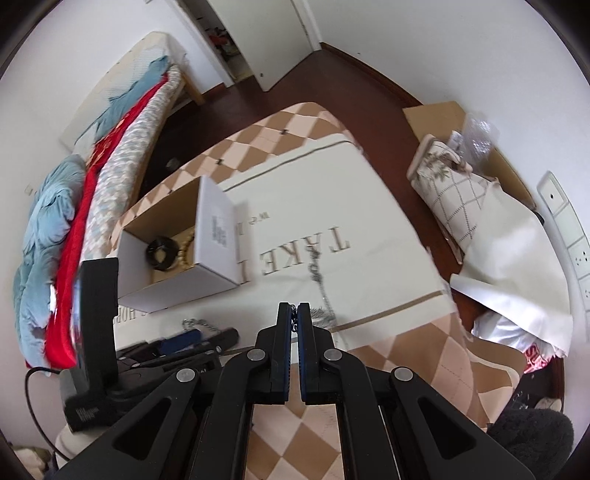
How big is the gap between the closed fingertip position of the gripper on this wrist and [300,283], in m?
0.10

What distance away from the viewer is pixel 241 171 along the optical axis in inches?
12.80

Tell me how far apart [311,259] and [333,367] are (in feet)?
0.55

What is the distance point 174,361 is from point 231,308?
4.44 inches

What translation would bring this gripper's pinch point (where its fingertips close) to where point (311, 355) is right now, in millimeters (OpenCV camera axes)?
(5, 1, -54)

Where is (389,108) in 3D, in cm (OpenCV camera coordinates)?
(47.3, -70.1, 89.0)

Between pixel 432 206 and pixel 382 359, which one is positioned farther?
pixel 432 206

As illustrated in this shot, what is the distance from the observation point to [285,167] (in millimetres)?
298

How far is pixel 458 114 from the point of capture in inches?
18.57

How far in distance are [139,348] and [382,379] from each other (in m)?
0.22

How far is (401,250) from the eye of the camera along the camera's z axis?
204 millimetres

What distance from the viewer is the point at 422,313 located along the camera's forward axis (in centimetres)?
17.5

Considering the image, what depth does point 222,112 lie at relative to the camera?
55.14 inches

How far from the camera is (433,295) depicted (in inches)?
6.98

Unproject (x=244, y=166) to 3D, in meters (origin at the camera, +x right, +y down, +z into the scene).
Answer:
(-0.075, -0.129, 0.328)

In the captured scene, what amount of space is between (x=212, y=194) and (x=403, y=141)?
0.87m

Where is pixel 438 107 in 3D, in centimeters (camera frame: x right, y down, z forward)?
(44.9, -44.6, 49.4)

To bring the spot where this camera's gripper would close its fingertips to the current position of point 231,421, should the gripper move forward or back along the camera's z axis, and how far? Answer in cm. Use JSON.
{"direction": "back", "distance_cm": 8.6}

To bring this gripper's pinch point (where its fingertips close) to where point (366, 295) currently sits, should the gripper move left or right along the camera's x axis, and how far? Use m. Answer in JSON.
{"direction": "right", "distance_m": 0.066}

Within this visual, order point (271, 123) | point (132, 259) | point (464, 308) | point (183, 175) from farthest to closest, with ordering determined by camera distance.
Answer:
point (464, 308)
point (183, 175)
point (271, 123)
point (132, 259)

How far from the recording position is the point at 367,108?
0.93 metres

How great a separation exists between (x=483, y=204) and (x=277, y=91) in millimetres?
1425

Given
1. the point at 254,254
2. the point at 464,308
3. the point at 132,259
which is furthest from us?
the point at 464,308

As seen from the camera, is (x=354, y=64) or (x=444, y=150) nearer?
(x=444, y=150)

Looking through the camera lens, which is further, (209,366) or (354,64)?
(354,64)

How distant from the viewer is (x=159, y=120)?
0.88 m

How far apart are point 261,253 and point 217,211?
7.2cm
